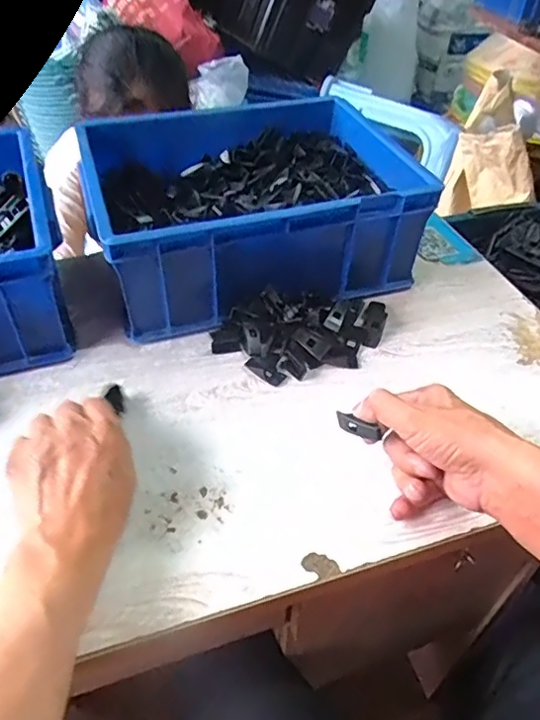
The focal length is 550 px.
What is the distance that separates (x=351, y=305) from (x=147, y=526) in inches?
12.79

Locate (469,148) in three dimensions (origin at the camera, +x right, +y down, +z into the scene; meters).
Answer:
(0.563, -0.597, 1.561)

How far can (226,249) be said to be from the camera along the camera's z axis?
516 millimetres

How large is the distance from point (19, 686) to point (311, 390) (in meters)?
0.322

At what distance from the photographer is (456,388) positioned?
526mm

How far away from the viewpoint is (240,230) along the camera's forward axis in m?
0.504

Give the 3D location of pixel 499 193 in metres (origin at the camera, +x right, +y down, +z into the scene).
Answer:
(0.676, -0.490, 1.626)

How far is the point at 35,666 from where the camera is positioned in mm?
295

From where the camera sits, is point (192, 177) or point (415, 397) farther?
point (192, 177)

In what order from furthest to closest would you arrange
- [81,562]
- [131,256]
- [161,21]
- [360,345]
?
[161,21]
[360,345]
[131,256]
[81,562]

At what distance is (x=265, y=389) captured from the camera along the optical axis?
20.66 inches

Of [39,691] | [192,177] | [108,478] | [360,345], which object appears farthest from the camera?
[192,177]

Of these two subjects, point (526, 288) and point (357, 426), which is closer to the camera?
point (357, 426)

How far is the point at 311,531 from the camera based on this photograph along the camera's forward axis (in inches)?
16.56

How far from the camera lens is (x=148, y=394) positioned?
0.510 metres

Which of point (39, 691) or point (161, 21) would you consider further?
point (161, 21)

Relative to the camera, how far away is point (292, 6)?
189.8 cm

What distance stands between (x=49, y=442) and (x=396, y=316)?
37.7 cm

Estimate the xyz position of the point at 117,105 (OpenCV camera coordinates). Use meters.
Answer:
(-0.218, -0.363, 0.788)

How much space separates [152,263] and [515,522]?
359 mm

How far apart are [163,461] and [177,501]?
0.040 metres

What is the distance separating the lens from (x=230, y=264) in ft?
1.742

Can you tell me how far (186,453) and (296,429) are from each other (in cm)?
9.8
